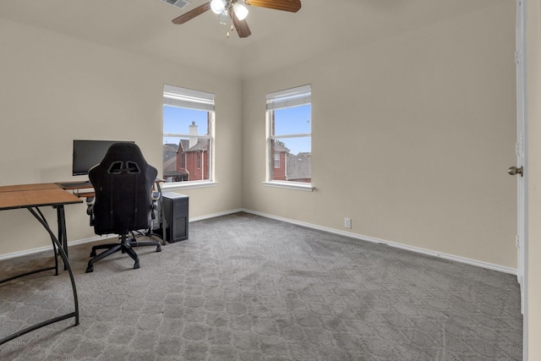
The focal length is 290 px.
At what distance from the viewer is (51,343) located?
1.72 metres

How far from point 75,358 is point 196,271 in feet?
4.14

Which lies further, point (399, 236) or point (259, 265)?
point (399, 236)

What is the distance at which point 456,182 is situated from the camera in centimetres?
306

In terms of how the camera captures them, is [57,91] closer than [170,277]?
No

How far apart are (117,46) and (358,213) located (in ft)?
12.8

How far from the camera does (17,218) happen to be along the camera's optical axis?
3223 mm

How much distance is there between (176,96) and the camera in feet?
15.1

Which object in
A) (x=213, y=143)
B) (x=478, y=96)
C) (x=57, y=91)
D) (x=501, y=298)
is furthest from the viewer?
(x=213, y=143)

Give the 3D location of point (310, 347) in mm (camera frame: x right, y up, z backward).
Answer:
(234, -976, -1690)

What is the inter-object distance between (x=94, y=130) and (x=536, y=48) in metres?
4.18

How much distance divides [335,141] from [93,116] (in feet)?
10.6

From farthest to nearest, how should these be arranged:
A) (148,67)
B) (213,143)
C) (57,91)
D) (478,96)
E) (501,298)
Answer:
(213,143), (148,67), (57,91), (478,96), (501,298)

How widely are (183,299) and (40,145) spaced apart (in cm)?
260

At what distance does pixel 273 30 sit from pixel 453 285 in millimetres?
3806

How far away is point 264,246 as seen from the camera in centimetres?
358

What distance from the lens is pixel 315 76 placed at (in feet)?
14.0

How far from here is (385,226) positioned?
11.9 ft

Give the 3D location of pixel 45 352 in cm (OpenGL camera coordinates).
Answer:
(-127, -97, -163)

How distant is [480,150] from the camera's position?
114 inches

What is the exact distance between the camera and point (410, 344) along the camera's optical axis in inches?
67.7

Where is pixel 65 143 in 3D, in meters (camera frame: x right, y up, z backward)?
(-2.48, 0.45, -3.50)

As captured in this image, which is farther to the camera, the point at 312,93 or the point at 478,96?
the point at 312,93
